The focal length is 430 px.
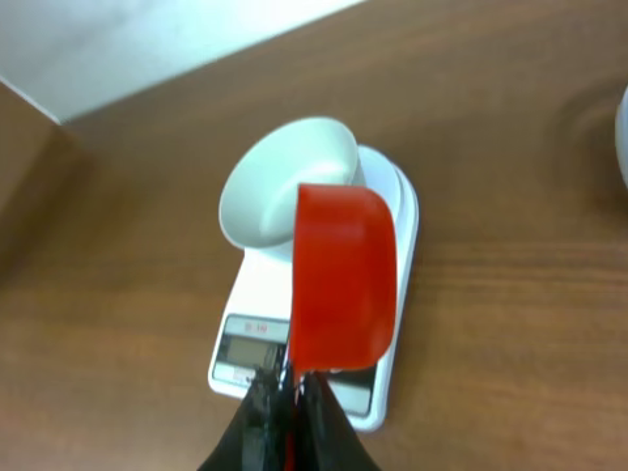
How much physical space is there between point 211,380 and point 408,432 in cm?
16.3

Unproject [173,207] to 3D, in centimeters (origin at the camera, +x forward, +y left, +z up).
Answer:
(53.6, 18.0, 3.6)

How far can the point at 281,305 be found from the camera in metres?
0.338

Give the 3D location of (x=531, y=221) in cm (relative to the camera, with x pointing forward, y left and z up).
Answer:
(29.9, -15.1, 0.9)

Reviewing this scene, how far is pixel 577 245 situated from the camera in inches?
10.89

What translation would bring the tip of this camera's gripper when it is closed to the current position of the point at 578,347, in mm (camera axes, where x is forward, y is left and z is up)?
(153, -156, -29)

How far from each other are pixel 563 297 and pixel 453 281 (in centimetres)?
6.7

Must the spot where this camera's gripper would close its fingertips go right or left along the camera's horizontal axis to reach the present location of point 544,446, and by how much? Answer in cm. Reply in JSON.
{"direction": "right", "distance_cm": 12.8}

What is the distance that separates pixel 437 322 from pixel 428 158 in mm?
150

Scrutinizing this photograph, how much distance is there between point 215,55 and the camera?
0.712 metres

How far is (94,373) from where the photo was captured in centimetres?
44.5

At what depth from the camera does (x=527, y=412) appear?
24.3cm

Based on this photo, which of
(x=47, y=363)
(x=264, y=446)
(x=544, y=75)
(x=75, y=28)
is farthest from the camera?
(x=75, y=28)

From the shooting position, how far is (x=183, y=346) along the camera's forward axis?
0.401m

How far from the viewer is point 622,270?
25.7 centimetres

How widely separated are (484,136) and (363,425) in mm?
247

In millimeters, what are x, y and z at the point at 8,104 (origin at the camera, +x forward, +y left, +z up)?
(896, 669, 288)

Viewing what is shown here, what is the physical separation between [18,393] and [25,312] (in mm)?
137

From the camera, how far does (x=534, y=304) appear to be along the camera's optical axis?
271 millimetres

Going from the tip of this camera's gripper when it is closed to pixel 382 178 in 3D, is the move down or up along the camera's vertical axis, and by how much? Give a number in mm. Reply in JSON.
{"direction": "up", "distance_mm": 79}

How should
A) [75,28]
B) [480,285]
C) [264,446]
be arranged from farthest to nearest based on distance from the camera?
[75,28]
[480,285]
[264,446]

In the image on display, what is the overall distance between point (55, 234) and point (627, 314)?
0.733 meters

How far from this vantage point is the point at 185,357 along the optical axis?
0.393 metres

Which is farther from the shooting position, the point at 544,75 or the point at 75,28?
the point at 75,28

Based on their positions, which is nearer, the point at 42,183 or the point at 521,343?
the point at 521,343

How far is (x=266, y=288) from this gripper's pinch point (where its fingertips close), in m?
0.261

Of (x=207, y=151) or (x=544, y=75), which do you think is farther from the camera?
(x=207, y=151)
